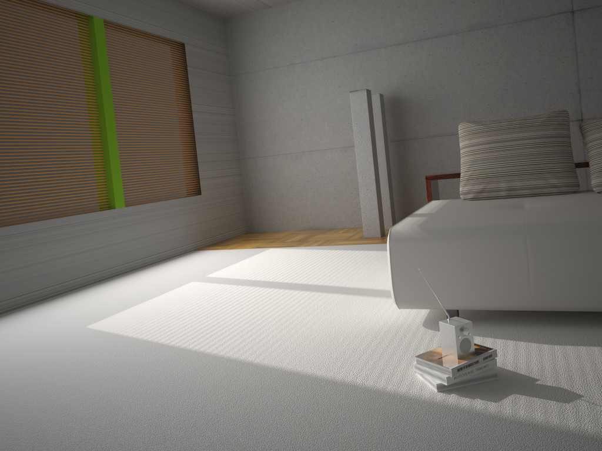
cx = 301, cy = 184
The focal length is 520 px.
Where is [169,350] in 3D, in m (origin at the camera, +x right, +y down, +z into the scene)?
(-0.70, 0.88, 2.75)

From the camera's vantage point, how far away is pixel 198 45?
686 cm

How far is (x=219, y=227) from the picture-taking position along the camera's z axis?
22.9 feet

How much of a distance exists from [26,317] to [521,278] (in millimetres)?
3405

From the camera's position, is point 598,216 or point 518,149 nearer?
point 598,216

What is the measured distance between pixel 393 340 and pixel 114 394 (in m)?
1.31

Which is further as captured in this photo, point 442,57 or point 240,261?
point 442,57

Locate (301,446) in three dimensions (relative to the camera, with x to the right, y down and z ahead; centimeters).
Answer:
(0, 85, 168)

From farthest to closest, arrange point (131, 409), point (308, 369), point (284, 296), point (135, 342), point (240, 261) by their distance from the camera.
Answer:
point (240, 261) → point (284, 296) → point (135, 342) → point (308, 369) → point (131, 409)

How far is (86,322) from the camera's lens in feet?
11.5

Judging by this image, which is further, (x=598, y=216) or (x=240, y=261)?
(x=240, y=261)

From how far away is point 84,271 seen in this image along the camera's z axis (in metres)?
4.80

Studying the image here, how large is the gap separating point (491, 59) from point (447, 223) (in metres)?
4.11

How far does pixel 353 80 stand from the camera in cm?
687

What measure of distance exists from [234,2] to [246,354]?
5.41 meters

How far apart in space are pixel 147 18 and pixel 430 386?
5263 millimetres

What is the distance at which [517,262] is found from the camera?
8.23 ft

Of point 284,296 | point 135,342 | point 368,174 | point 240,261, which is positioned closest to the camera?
point 135,342

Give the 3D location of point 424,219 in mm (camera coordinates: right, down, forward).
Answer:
(712, 207, 2991)

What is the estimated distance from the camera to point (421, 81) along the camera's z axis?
6524 mm

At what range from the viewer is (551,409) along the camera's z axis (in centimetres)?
175

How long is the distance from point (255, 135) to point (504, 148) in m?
4.30

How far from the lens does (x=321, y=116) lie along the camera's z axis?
708cm
